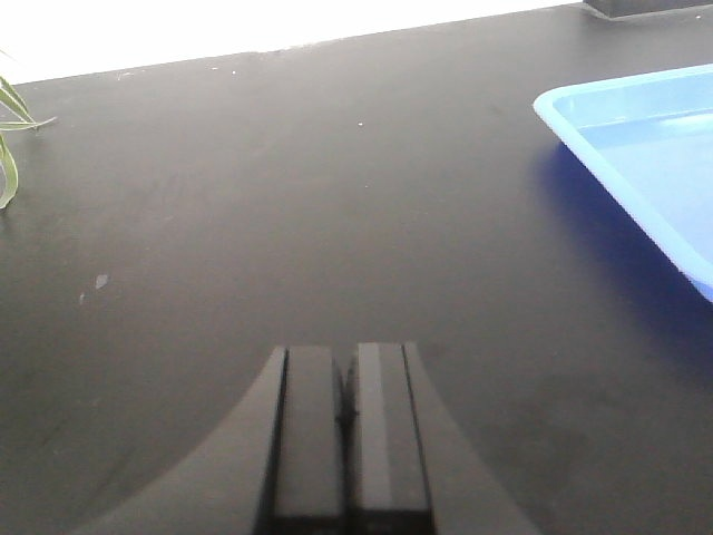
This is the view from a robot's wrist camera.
Of the surface at (689, 307) and the surface at (178, 51), the more remote from the camera is the surface at (178, 51).
Of the surface at (313, 229) and the surface at (166, 388), the more remote from the camera is the surface at (313, 229).
The actual distance between the surface at (178, 51) and the surface at (166, 388) is close to 59.6 centimetres.
The vector from the surface at (313, 229) to the surface at (137, 405) has a length of 16.5 centimetres.
The z-distance from the camera to the surface at (560, 297) is 30.3 centimetres.
In camera coordinates, the surface at (137, 405) has a depth of 28.3 centimetres.
The estimated depth of the surface at (625, 263) from the camera is 31.6 centimetres.
A straight line from the surface at (689, 307) to the surface at (625, 263) would be 4.2 centimetres long.
